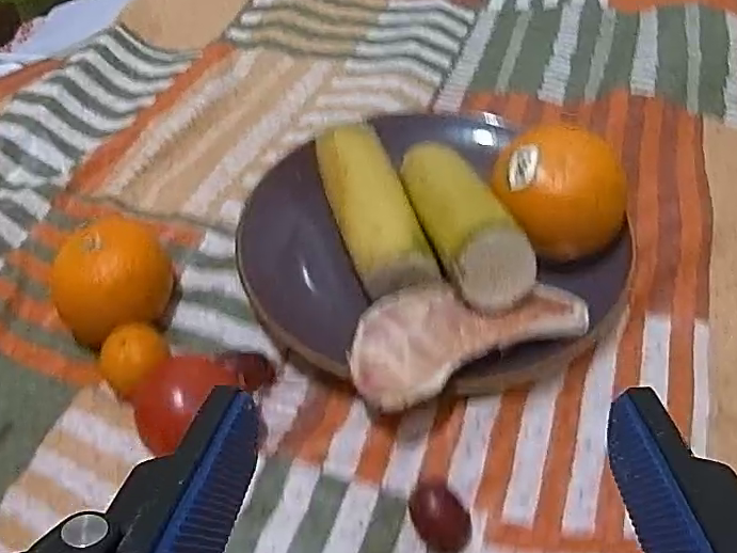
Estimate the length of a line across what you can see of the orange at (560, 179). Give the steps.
Real size ≈ 6.6 cm
Endpoints: (526, 132), (607, 245)
Size in pixels = √((607 - 526)² + (245 - 132)²) = 139 px
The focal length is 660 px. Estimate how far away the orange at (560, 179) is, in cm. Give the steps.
Depth = focal length · real size / size in pixels = 660 · 6.6 / 139 = 31.3 cm
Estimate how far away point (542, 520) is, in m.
0.235
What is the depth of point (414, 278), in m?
0.286
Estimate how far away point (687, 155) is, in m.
0.386
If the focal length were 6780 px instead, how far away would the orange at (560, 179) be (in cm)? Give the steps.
Depth = focal length · real size / size in pixels = 6780 · 6.6 / 139 = 321.9 cm
